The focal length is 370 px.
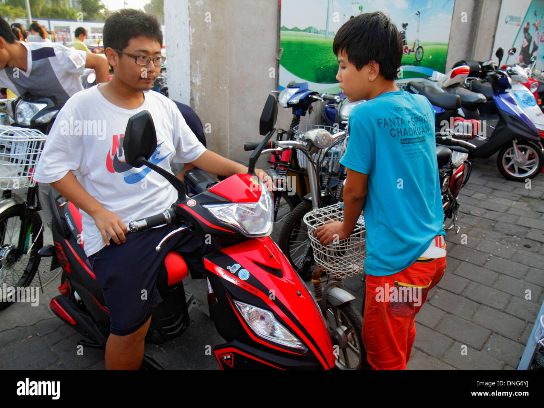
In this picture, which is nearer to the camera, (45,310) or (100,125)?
(100,125)

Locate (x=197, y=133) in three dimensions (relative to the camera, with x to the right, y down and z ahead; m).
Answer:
(-0.68, -0.64, 3.39)

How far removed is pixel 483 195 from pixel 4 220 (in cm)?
562

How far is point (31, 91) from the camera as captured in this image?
293cm

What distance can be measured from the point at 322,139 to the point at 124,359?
182cm

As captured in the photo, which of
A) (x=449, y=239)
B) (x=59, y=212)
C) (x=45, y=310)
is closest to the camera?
(x=59, y=212)

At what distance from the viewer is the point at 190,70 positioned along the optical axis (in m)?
3.92

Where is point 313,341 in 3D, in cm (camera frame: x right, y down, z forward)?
(18, 60, 163)

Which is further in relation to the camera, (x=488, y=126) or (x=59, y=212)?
(x=488, y=126)

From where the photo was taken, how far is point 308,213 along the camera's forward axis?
227 centimetres

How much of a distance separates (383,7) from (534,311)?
5282mm

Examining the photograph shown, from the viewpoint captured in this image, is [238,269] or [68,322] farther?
[68,322]

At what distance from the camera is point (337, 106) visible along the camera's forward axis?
414cm

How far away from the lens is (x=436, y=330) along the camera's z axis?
275 centimetres

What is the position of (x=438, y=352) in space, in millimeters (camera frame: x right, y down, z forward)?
(1133, 1013, 2539)

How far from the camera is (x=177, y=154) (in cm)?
223

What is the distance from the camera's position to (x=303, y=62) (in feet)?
17.4

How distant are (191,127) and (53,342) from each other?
1.99 meters

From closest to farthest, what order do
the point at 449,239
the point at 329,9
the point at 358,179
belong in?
the point at 358,179 → the point at 449,239 → the point at 329,9

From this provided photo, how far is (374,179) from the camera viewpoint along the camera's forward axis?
1585mm

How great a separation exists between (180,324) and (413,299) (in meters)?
1.30

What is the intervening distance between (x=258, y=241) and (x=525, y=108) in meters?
5.99

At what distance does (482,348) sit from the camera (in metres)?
2.59
